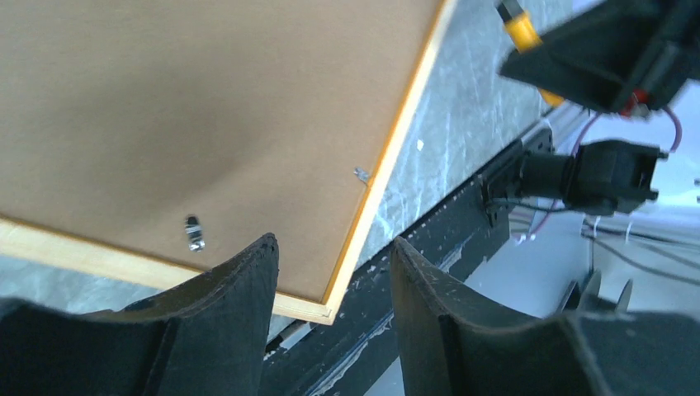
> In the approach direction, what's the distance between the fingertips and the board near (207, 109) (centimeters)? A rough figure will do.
Approx. 10 cm
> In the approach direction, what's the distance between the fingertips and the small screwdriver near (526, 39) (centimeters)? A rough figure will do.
Approx. 16 cm
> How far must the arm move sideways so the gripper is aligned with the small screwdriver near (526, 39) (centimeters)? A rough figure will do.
Right by 13 cm
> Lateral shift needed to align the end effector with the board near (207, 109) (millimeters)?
Left by 80 mm
